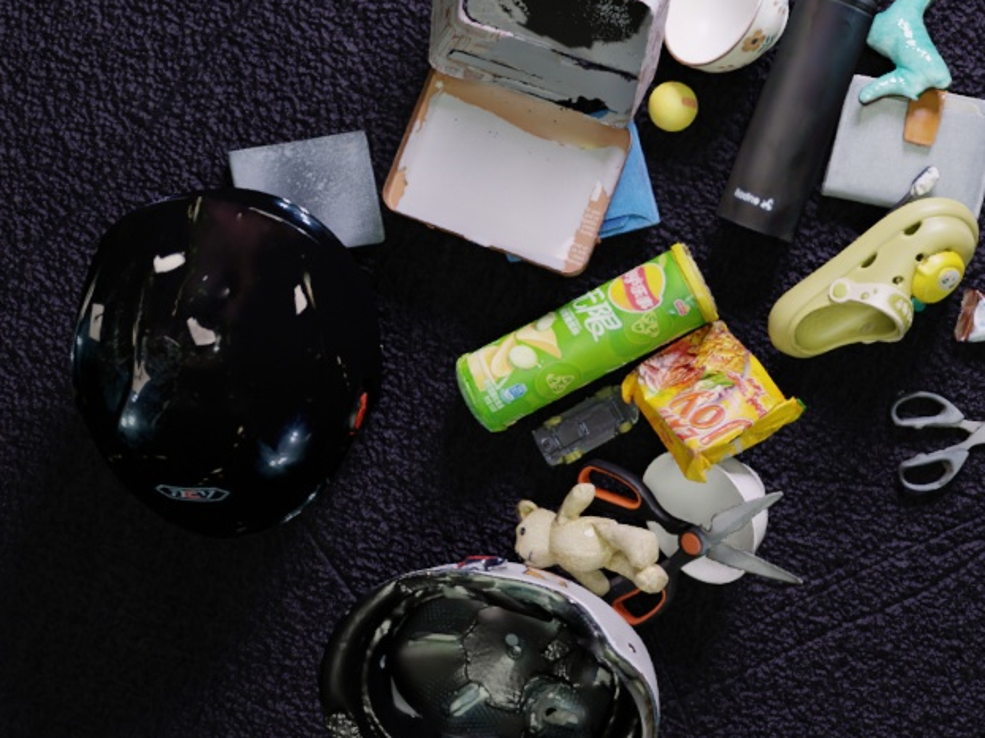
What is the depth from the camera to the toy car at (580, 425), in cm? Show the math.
Edges: (542, 457), (635, 405)
Actual size across the line of sight: about 9.0 cm
Size in pixels = sqrt((635 - 542)^2 + (457 - 405)^2) = 107 px
Focal length: about 1450 px
Distance from the camera = focal length * actual size / size in pixels = 1450 * 9.0 / 107 = 122.0 cm
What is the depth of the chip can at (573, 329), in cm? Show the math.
Edges: (465, 402), (703, 278)
Actual size across the line of sight: about 22.2 cm
Size in pixels = sqrt((703 - 465)^2 + (402 - 278)^2) = 268 px
Distance from the camera = focal length * actual size / size in pixels = 1450 * 22.2 / 268 = 120.1 cm
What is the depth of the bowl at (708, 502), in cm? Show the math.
Edges: (723, 460), (723, 584)
Actual size across the line of sight: about 10.4 cm
Size in pixels = 584 - 460 = 124 px
Distance from the camera = focal length * actual size / size in pixels = 1450 * 10.4 / 124 = 121.6 cm
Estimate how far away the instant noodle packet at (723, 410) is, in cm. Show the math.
Edges: (670, 343), (751, 447)
Actual size across the line of sight: about 10.6 cm
Size in pixels = sqrt((751 - 670)^2 + (447 - 343)^2) = 132 px
Distance from the camera = focal length * actual size / size in pixels = 1450 * 10.6 / 132 = 116.4 cm
